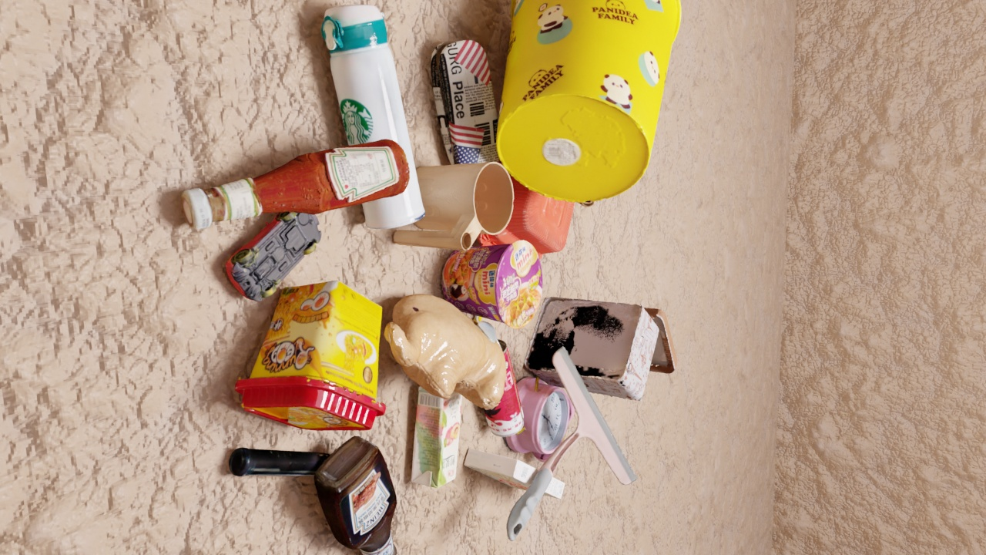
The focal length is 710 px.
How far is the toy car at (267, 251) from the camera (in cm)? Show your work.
Opposite edges: (314, 215), (238, 292)
Actual span ≈ 10.3 cm
Span in the image = √((314 - 238)² + (292 - 215)²) = 108 px
Depth = focal length · actual span / span in the image = 710 · 10.3 / 108 = 67.7 cm
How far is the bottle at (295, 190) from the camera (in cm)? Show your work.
Opposite edges: (183, 209), (408, 164)
Actual span ≈ 21.0 cm
Span in the image = √((408 - 183)² + (209 - 164)²) = 229 px
Depth = focal length · actual span / span in the image = 710 · 21.0 / 229 = 65.1 cm
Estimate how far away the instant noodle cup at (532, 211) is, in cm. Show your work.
Opposite edges: (478, 239), (574, 204)
Actual span ≈ 14.6 cm
Span in the image = √((574 - 478)² + (239 - 204)²) = 102 px
Depth = focal length · actual span / span in the image = 710 · 14.6 / 102 = 101.6 cm
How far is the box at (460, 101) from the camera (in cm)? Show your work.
Opposite edges: (454, 41), (475, 163)
Actual span ≈ 15.1 cm
Span in the image = √((475 - 454)² + (163 - 41)²) = 124 px
Depth = focal length · actual span / span in the image = 710 · 15.1 / 124 = 86.5 cm
